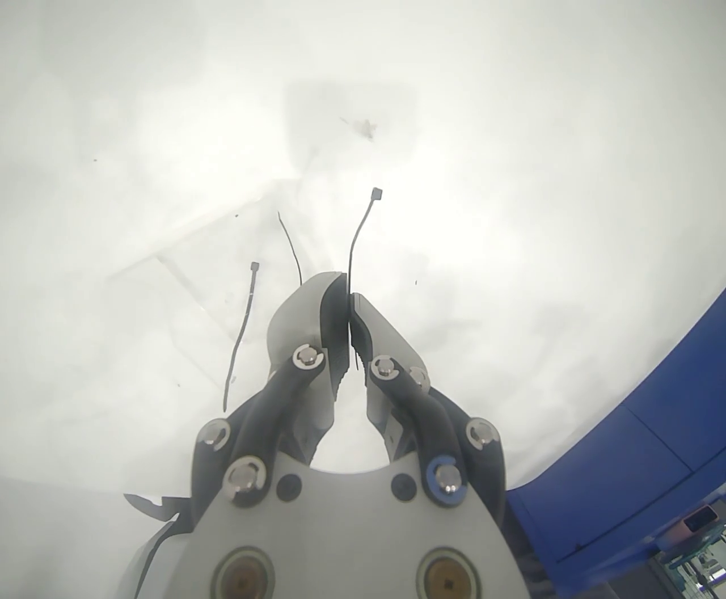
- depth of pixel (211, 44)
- roughly 0.119 metres
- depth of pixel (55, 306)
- roughly 0.169 metres
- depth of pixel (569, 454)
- roughly 0.459 metres
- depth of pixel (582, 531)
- roughly 0.417 metres
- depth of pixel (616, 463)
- roughly 0.399 metres
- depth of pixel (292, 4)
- roughly 0.116 metres
